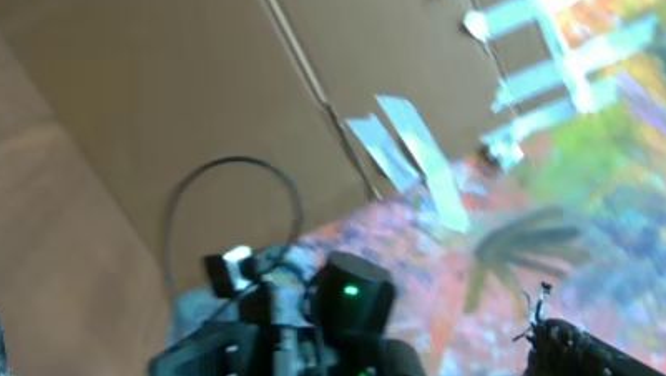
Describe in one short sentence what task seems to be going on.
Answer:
A robot seems to be working at a paint-covered surface bordered by taped cardboard, though the exact task isn't clear.
Range to the spot at (273,54)? Reply in plain English.
Answer:
The distance from the camera to the spot at (273,54) is 93.9 centimetres.
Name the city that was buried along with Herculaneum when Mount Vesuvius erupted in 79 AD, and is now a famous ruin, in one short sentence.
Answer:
The city was Pompeii.
What distance is the cardboard wall at (122,30) from the camera at? Reply in plain English.
Answer:
The distance from the camera to the cardboard wall at (122,30) comes out to 87.9 centimetres.
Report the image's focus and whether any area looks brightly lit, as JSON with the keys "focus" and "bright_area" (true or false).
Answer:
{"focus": "blurry", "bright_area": true}
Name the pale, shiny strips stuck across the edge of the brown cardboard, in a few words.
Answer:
Strips of tape
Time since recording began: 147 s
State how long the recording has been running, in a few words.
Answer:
147 seconds
Compute the depth of the spot at (263,148) in camera coordinates. Reply in plain English.
Answer:
The z-distance from the camera to the spot at (263,148) is 100.4 centimetres.
